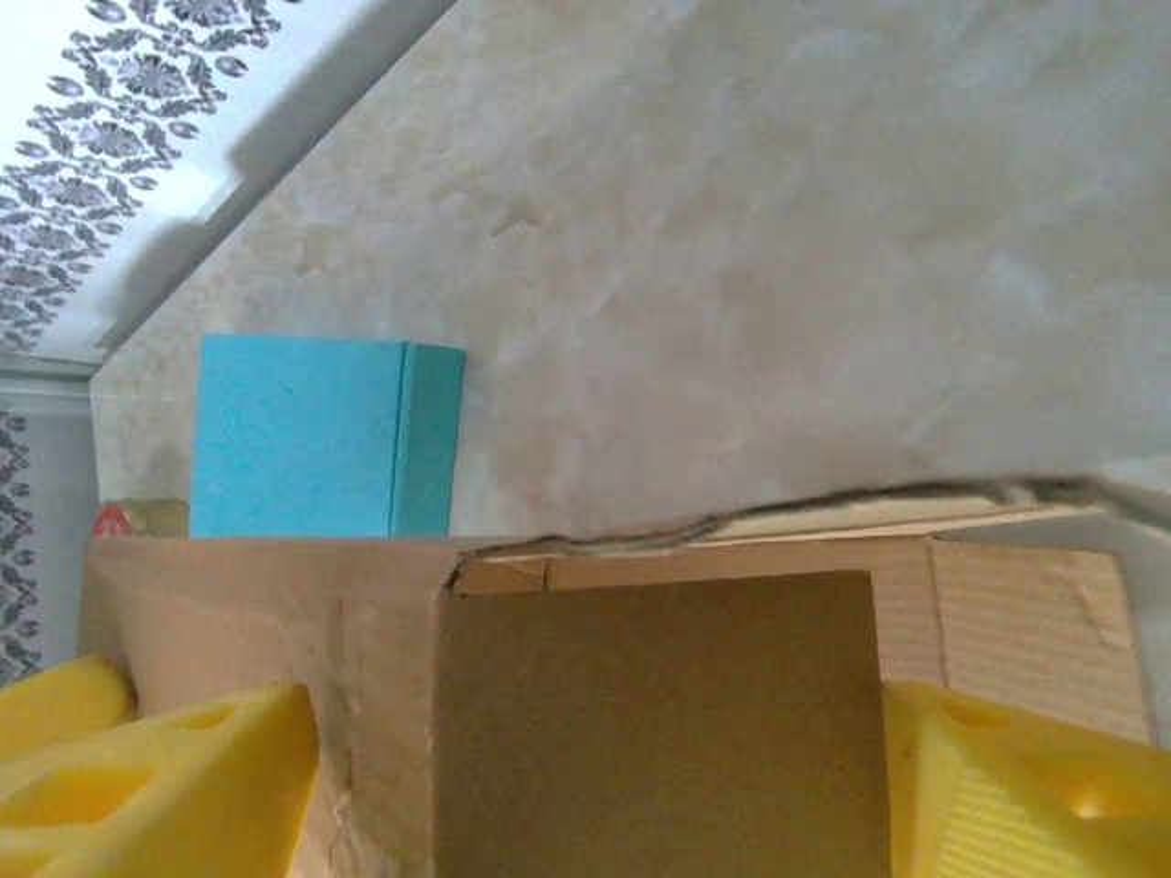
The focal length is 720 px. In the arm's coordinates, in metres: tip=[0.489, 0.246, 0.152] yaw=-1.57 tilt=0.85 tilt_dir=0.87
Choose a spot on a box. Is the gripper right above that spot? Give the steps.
Box: at (659, 732)
Going straight down, the gripper lands at: (590, 718)
Error right in the picture ≈ 0.017 m
Error up in the picture ≈ 0.004 m
Picture right, in the arm's axes = (cos(yaw), sin(yaw)) = (cos(-1.57), sin(-1.57)) = (0.001, -1.000)
Picture up, in the arm's axes = (-sin(yaw), cos(yaw)) = (1.000, 0.001)
Move = error right · picture right + error up · picture up = 0.017 · (0.001, -1.000) + 0.004 · (1.000, 0.001) = (0.004, -0.017) m
Goal = tip + move = (0.489, 0.246) + (0.004, -0.017) = (0.493, 0.229) m
Distance to move = √(0.004² + (-0.017)²) = 0.017 m
Lined up (within 0.02 m)? 0.017 < 0.02, so yes
